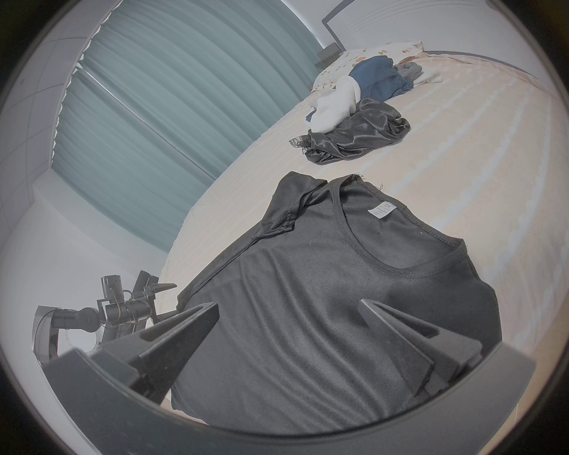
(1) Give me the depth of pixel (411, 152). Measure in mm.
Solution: I'd say 188 mm.
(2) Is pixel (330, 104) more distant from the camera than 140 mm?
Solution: Yes.
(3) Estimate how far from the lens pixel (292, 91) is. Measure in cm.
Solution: It's roughly 114.8 cm from the lens.
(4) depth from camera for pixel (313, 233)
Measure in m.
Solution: That's 0.234 m.
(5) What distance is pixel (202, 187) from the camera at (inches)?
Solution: Somewhere near 63.8 in.
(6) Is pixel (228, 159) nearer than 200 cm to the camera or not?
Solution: Yes.
